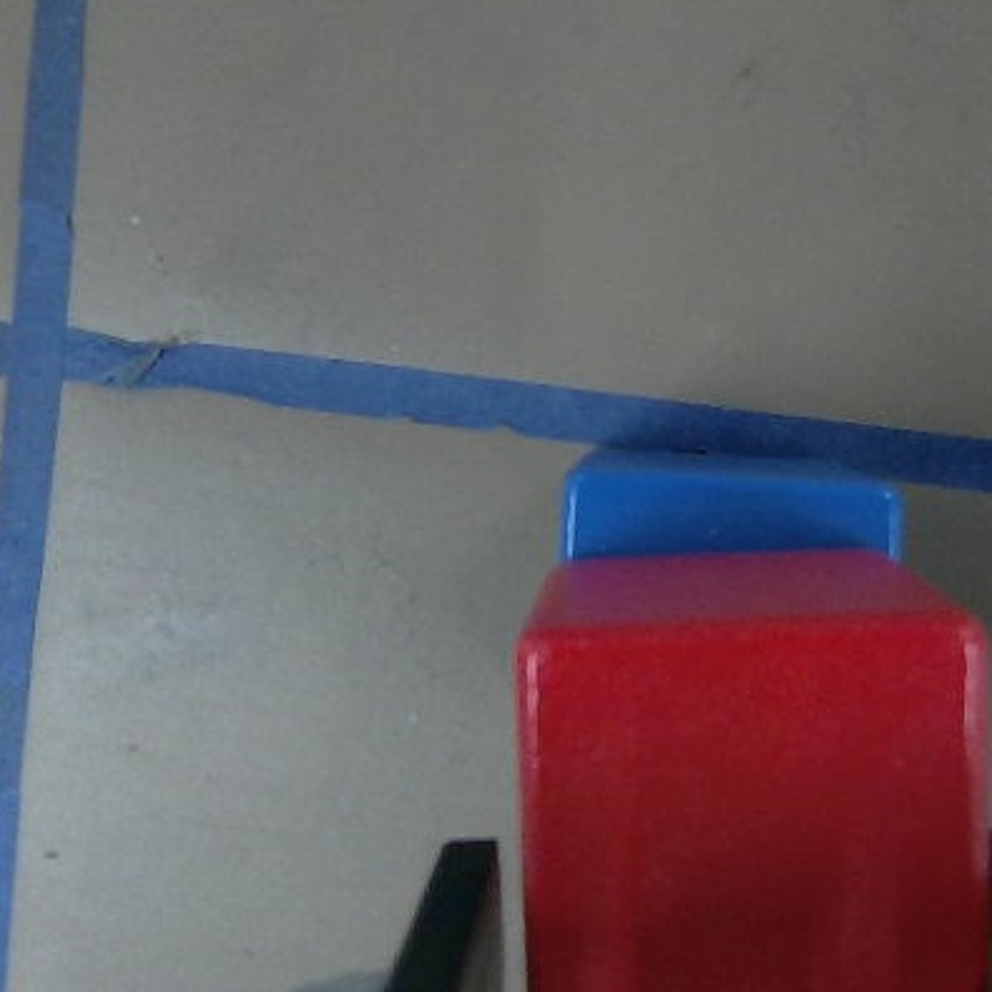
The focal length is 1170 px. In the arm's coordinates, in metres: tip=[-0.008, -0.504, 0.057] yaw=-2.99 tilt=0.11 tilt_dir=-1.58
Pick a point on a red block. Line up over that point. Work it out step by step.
Red block: at (759, 870)
Where the gripper would land: (736, 890)
Gap right in the image ≈ 0.000 m
Gap up in the image ≈ 0.014 m
Image right, in the arm's axes = (cos(yaw), sin(yaw)) = (cos(-2.99), sin(-2.99)) = (-0.989, -0.151)
Image up, in the arm's axes = (-sin(yaw), cos(yaw)) = (0.151, -0.989)
Move = gap right × image right + gap up × image up = 0.000 × (-0.989, -0.151) + 0.014 × (0.151, -0.989) = (0.002, -0.014) m
Goal = tip + move = (-0.008, -0.504) + (0.002, -0.014) = (-0.006, -0.518) m
Distance to move = √(0.002² + (-0.014)²) = 0.014 m
Lined up already (within 0.02 m)? 0.014 < 0.02, so yes
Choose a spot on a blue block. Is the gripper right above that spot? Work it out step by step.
Blue block: at (636, 506)
Where the gripper would land: (736, 890)
Gap right in the image ≈ -0.012 m
Gap up in the image ≈ 0.052 m
Image right, in the arm's axes = (cos(yaw), sin(yaw)) = (cos(-2.99), sin(-2.99)) = (-0.989, -0.151)
Image up, in the arm's axes = (-sin(yaw), cos(yaw)) = (0.151, -0.989)
Move = gap right × image right + gap up × image up = -0.012 × (-0.989, -0.151) + 0.052 × (0.151, -0.989) = (0.020, -0.050) m
Goal = tip + move = (-0.008, -0.504) + (0.020, -0.050) = (0.012, -0.554) m
Distance to move = √(0.020² + (-0.050)²) = 0.054 m
Lined up (within 0.02 m)? 0.054 ≥ 0.02, so no
